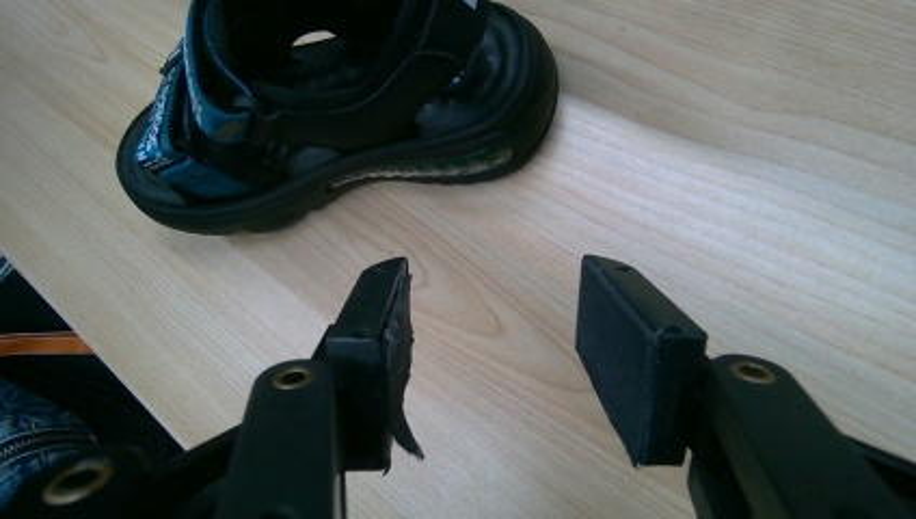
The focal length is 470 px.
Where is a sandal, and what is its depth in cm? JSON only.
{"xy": [411, 98], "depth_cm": 15.0}
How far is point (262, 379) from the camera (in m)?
0.069
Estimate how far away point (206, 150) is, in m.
0.174
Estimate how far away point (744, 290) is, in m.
0.162
